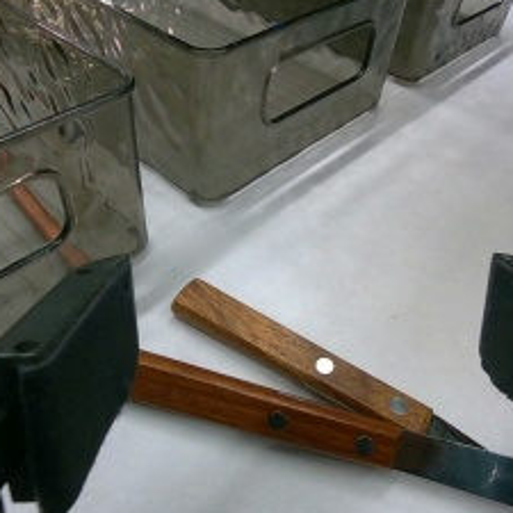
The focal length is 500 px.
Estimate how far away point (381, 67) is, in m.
0.284
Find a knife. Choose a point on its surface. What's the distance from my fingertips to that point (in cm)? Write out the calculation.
Where the fingertips would meet: at (313, 282), depth ≈ 11.4 cm
Knife: at (206, 308), depth ≈ 18.1 cm
Ahead = object depth - fingertip depth = 18.1 - 11.4 = 6.7 cm
Right of the fingertips ≈ -3.3 cm
Down from the fingertips ≈ 1.4 cm
Total distance = √(ahead² + right² + down²) = √(6.7² + (-3.3)² + 1.4²) = 7.6 cm
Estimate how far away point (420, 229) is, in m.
0.236
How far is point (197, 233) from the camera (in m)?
0.222
